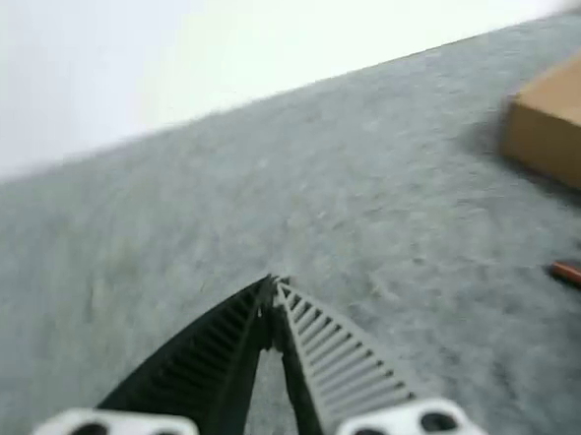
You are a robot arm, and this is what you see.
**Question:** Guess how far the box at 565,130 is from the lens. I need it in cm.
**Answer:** Along the camera's viewing axis, the box at 565,130 is 28.5 cm out.

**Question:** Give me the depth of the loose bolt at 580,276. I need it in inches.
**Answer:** In this image, the depth of the loose bolt at 580,276 is roughly 9.7 in.

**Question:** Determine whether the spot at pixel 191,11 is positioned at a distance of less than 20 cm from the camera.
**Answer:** No.

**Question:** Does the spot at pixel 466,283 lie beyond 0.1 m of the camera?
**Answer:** Yes.

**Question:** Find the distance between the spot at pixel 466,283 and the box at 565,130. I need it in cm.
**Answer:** The distance of the spot at pixel 466,283 from the box at 565,130 is about 12.3 cm.

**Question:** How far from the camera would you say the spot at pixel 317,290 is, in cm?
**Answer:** Relative to the camera, the spot at pixel 317,290 sits at a depth of 28.1 cm.

